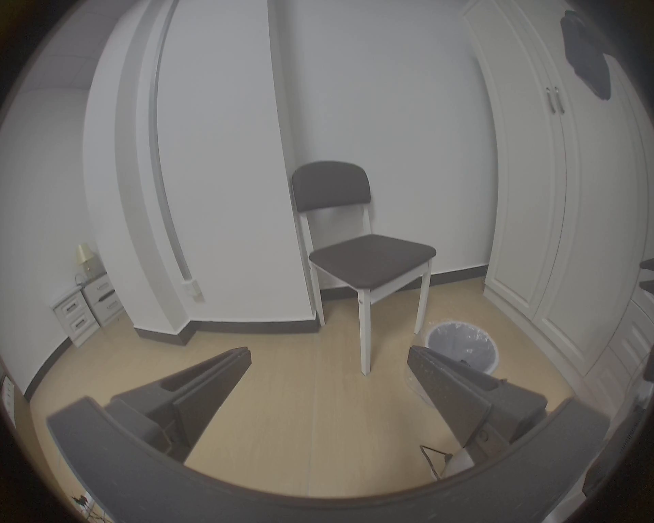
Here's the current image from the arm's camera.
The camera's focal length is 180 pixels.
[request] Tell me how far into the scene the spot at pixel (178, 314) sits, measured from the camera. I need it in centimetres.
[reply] Approximately 82.3 cm.
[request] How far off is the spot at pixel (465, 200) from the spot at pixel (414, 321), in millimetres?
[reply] Best guess: 803 mm.
